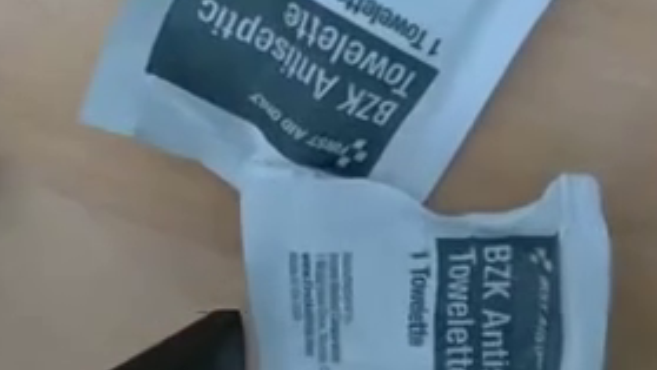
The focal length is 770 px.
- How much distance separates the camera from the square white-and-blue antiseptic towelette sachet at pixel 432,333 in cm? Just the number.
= 10.9
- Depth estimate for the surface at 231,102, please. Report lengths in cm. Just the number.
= 10.7
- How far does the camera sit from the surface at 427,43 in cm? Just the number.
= 10.3
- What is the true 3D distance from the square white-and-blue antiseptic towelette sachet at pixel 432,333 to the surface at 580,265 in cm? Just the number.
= 2.3
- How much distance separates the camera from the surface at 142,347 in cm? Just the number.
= 11.8
